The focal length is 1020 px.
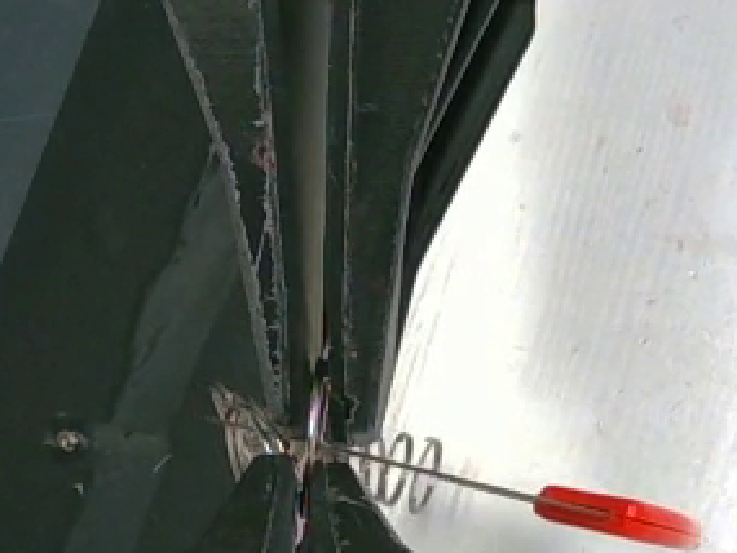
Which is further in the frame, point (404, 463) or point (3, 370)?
point (3, 370)

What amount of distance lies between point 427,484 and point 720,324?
0.346ft

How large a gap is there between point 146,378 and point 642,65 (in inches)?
8.02

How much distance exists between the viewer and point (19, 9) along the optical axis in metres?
0.421

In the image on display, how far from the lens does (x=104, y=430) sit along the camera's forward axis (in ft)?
1.202

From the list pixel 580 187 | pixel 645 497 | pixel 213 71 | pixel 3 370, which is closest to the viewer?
pixel 213 71

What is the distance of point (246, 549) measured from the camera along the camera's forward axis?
0.103m

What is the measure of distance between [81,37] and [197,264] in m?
0.111

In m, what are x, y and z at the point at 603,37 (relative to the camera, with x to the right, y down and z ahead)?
(0.079, -0.081, 0.357)

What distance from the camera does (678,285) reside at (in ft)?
1.082

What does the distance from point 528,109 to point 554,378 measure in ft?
0.306

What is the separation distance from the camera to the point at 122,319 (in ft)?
1.231

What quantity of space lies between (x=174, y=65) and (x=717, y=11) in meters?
0.196

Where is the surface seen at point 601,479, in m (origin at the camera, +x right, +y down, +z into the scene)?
(0.073, 0.064, 0.321)

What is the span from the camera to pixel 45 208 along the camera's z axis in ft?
1.297

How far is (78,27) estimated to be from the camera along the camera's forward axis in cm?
41.1

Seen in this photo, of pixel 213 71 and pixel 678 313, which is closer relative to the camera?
pixel 213 71

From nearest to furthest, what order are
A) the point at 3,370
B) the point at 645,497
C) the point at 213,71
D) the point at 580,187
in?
the point at 213,71, the point at 645,497, the point at 580,187, the point at 3,370

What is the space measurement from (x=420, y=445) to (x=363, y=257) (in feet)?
0.708

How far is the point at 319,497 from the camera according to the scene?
0.124 metres

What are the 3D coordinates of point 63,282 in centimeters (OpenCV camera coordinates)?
(-11.7, 0.3, 38.5)

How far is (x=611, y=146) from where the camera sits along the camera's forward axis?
34.6cm

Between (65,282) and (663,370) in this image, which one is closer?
(663,370)
